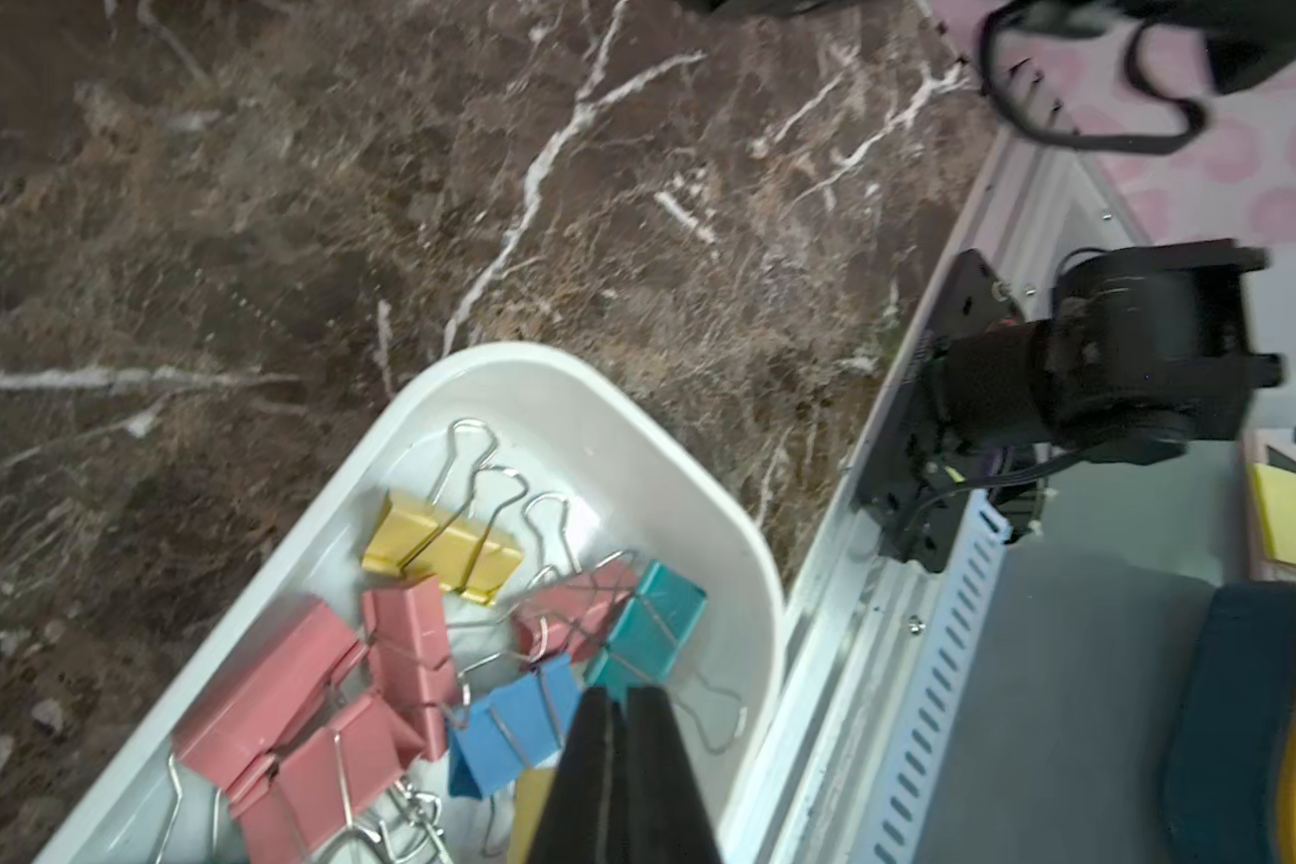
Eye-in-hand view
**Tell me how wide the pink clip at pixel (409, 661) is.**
1.1 in

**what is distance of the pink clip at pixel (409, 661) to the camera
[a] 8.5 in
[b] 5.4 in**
a

